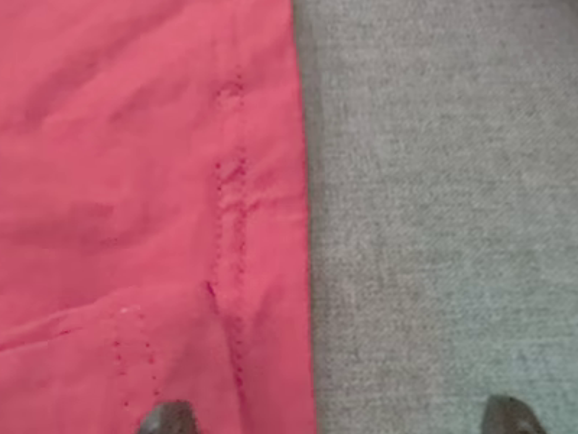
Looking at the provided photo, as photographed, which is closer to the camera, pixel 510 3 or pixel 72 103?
pixel 72 103

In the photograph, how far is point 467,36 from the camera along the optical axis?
0.173 m

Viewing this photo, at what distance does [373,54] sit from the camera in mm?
170

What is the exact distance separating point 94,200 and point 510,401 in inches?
3.37

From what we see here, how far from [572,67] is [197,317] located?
4.13 inches

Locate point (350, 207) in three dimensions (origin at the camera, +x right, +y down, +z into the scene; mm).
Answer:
(12, -2, 140)

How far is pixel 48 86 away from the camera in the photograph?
0.165m

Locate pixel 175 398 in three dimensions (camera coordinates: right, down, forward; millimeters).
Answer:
(-18, 28, 109)

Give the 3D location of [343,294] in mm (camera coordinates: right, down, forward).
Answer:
(10, 14, 128)

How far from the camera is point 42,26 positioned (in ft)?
0.589

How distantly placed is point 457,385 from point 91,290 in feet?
0.214

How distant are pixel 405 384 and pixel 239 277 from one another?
34 mm

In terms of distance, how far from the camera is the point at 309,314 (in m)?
0.122

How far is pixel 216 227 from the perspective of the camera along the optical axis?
0.134 metres

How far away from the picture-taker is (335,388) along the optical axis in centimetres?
11.6

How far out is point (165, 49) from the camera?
0.169 meters

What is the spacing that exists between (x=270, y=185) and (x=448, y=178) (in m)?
0.036

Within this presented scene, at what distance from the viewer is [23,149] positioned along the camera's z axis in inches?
5.84

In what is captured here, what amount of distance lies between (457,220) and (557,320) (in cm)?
2.7
